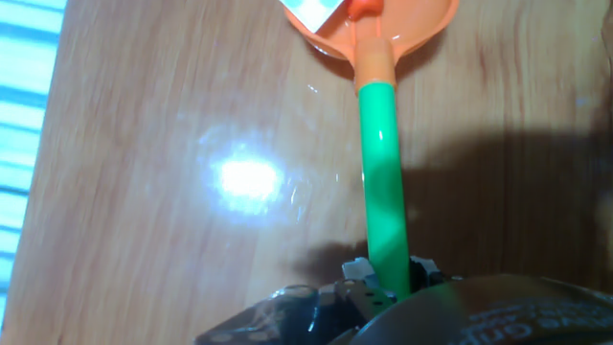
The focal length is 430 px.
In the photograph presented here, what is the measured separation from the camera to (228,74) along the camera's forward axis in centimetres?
31.2

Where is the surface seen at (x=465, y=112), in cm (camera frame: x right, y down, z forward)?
(11.0, -4.5, 31.4)

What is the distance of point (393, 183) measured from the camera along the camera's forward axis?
7.53 inches

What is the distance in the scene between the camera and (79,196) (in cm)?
30.9

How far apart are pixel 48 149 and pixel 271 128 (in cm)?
15.9

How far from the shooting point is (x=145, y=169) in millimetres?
310

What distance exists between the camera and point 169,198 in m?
0.310

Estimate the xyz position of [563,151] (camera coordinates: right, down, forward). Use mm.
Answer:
(181, -17, 315)

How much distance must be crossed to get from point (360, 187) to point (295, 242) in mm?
62

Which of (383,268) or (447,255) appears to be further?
(447,255)

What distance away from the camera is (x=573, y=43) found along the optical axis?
31.6 cm

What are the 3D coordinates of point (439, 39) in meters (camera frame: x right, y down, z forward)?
(0.091, -0.098, 0.315)

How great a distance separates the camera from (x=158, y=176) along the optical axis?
31.0cm

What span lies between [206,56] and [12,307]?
224 mm

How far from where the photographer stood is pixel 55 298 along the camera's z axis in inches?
12.07

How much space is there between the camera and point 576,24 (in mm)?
316

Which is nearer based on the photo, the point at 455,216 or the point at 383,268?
the point at 383,268

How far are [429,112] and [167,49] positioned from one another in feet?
0.637

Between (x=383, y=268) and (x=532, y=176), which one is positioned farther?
(x=532, y=176)

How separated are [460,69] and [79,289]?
31.4cm

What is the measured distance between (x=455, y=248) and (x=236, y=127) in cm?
18.0
